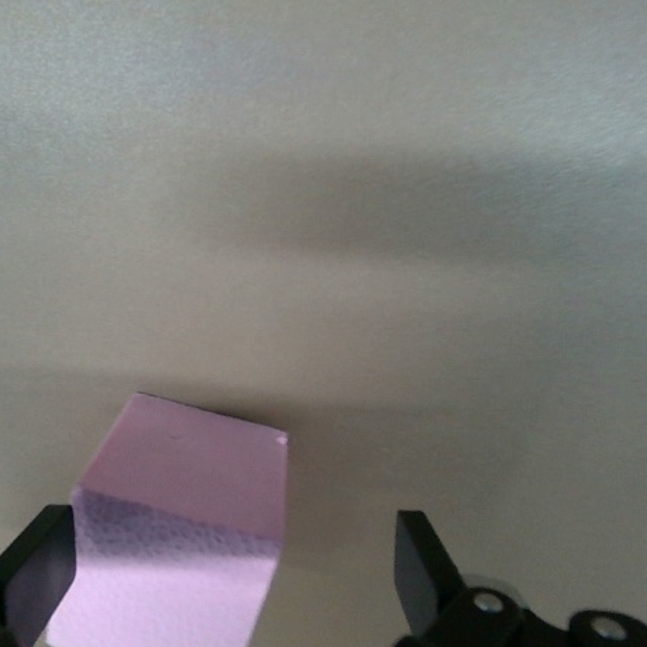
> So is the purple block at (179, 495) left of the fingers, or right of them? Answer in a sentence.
In the photo, the purple block at (179, 495) is found to the left of the gripper.
